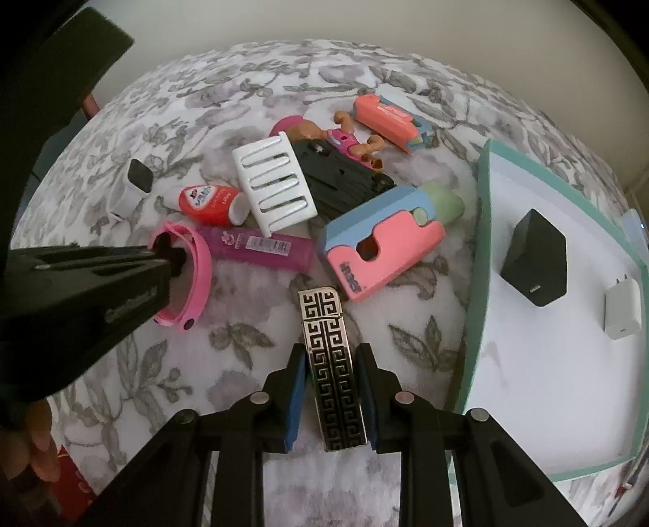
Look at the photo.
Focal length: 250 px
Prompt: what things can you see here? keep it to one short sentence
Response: there's a pink ring-shaped item, a purple tube, a white slotted piece, some toy-like items, a patterned bar and a white tray with a green rim.

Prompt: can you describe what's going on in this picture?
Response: a black gripper is reaching over a table with a floral cloth, its jaws around a patterned bar, with a pile of small colourful items and a white tray nearby.

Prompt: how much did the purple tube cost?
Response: can't tell from a photo

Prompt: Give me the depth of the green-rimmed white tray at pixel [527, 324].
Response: Its depth is about 122mm.

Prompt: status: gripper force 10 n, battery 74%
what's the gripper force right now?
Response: it's 10 n

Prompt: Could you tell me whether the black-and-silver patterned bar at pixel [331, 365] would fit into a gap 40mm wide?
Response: yes

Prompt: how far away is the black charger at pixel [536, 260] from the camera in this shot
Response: That's 106mm.

